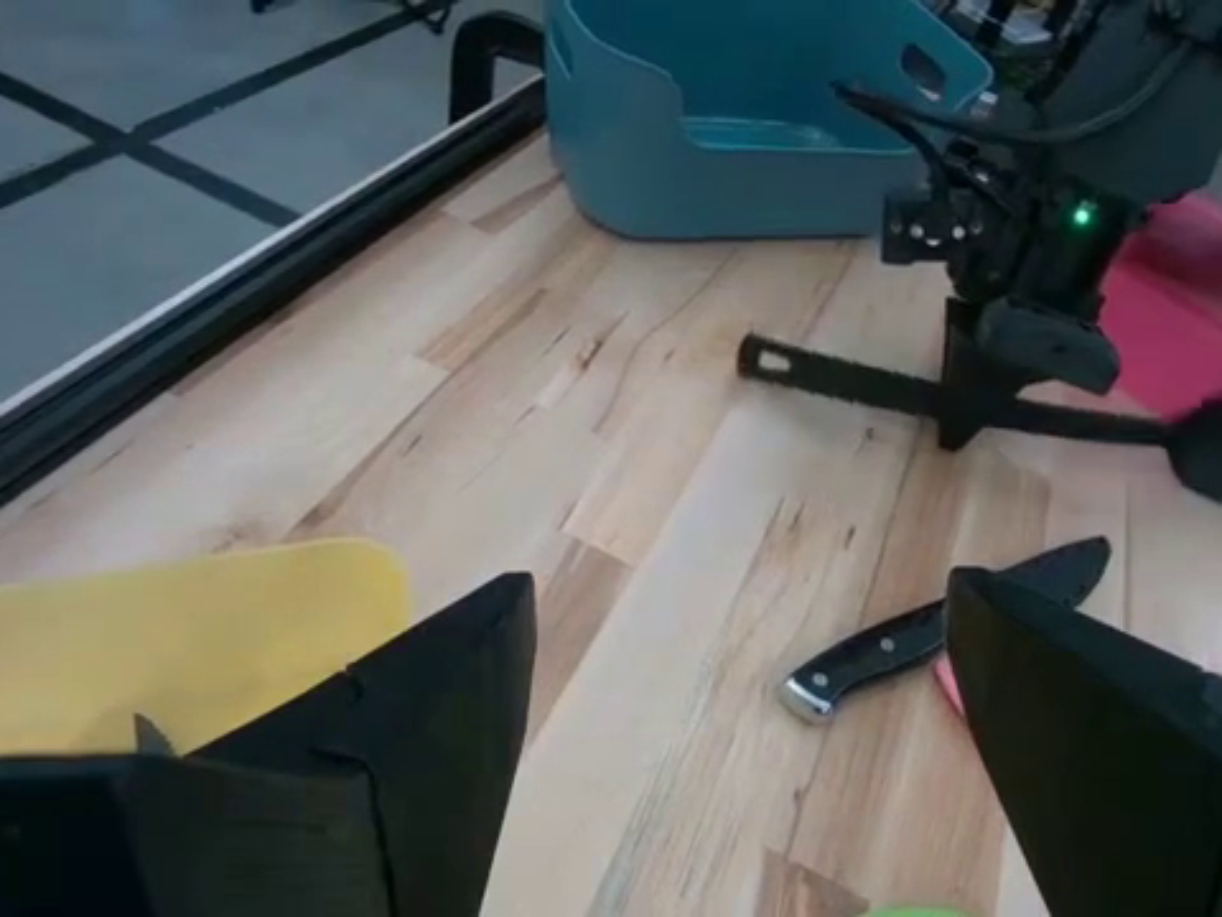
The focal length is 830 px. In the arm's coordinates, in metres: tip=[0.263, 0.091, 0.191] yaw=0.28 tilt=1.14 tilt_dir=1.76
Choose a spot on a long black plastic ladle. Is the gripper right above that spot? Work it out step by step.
Long black plastic ladle: at (1055, 419)
Spot straight below the gripper: below the picture
Gap right in the picture ≈ 0.249 m
Gap up in the picture ≈ 0.296 m
Picture right, in the arm's axes = (cos(yaw), sin(yaw)) = (cos(0.28), sin(0.28)) = (0.961, 0.276)
Picture up, in the arm's axes = (-sin(yaw), cos(yaw)) = (-0.276, 0.961)
Move = gap right × picture right + gap up × picture up = 0.249 × (0.961, 0.276) + 0.296 × (-0.276, 0.961) = (0.158, 0.353) m
Target = tip + move = (0.263, 0.091) + (0.158, 0.353) = (0.421, 0.444) m
Length of the move = √(0.158² + 0.353²) = 0.387 m
Lined up (within 0.02 m)? 0.387 ≥ 0.02, so no
